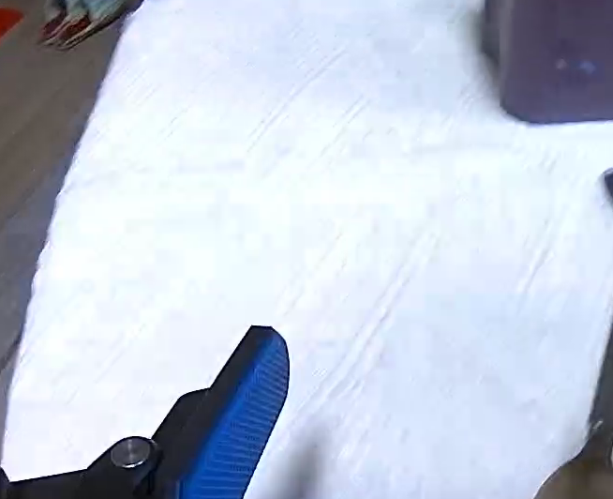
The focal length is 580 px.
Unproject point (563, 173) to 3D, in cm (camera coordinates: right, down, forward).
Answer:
(11.4, -3.3, 23.8)

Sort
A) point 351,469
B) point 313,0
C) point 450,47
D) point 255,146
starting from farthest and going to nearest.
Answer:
point 313,0
point 450,47
point 255,146
point 351,469

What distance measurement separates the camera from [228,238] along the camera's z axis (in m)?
0.242

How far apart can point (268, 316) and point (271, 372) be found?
0.344ft

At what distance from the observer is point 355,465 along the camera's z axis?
18.0 centimetres

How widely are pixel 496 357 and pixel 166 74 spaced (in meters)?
0.236

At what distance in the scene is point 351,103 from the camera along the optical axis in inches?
11.09

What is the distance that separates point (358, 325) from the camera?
8.26 inches

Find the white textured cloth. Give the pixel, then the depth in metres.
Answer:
(302, 201), 0.248 metres

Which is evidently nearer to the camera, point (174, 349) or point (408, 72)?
point (174, 349)

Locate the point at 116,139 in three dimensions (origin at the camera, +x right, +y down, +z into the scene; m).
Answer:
(-0.102, -0.053, 0.289)

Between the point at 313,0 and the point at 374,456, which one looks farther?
the point at 313,0

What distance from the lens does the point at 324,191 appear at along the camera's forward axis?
249mm

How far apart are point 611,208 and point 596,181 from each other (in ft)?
0.056

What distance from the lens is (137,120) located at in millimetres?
296

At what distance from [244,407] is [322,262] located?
13.2 cm

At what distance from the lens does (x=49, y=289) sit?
23.9 centimetres

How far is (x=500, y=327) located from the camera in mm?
200
